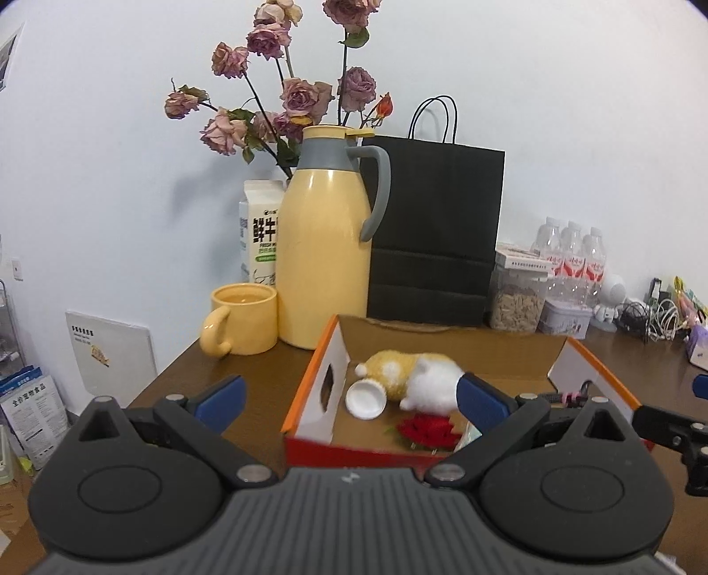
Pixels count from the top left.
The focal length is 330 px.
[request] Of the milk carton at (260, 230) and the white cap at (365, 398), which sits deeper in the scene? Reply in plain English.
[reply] The milk carton is more distant.
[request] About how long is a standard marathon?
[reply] A standard marathon is about 42.2 kilometres long.
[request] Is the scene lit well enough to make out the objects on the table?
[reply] Yes, the scene is evenly lit and the objects on the table are easy to make out.
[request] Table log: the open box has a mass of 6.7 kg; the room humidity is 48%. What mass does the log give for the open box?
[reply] 6.7 kg
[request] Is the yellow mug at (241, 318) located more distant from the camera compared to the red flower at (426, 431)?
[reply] yes
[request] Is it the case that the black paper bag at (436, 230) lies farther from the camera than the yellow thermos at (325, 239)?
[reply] yes
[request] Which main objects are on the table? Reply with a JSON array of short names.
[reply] ["yellow mug", "yellow thermos jug", "black paper bag", "carton", "flowers", "open box", "plush toy", "plastic bottles", "clear container", "white cable"]
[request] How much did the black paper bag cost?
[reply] Can't tell from the photo
